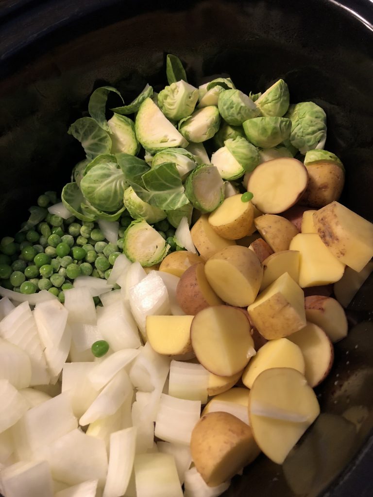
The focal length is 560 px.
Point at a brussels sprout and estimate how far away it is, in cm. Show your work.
Position in the image: (156, 128)
Opposite edges: (139, 108), (172, 146)
Apparent size = sqrt((172 - 139)**2 + (146 - 108)**2) = 50 px
Real size ~ 3.3 cm
Depth = focal length * real size / apparent size = 560 * 3.3 / 50 = 37.0 cm
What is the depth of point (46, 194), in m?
0.400
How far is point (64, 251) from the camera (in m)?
0.383
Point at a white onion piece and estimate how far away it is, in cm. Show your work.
Position in the image: (177, 419)
Opposite edges: (168, 441), (184, 400)
Apparent size = sqrt((184 - 168)**2 + (441 - 400)**2) = 44 px
Real size ~ 2.4 cm
Depth = focal length * real size / apparent size = 560 * 2.4 / 44 = 30.5 cm
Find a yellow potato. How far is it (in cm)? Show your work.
Position in the image: (221, 447)
Opposite edges: (212, 486), (228, 413)
Apparent size = sqrt((228 - 212)**2 + (486 - 413)**2) = 75 px
Real size ~ 3.8 cm
Depth = focal length * real size / apparent size = 560 * 3.8 / 75 = 28.4 cm
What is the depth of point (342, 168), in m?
0.362
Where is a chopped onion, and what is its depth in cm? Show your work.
Position in the image: (184, 236)
Opposite edges: (181, 218), (189, 251)
Apparent size = sqrt((189 - 181)**2 + (251 - 218)**2) = 34 px
Real size ~ 2.3 cm
Depth = focal length * real size / apparent size = 560 * 2.3 / 34 = 37.9 cm
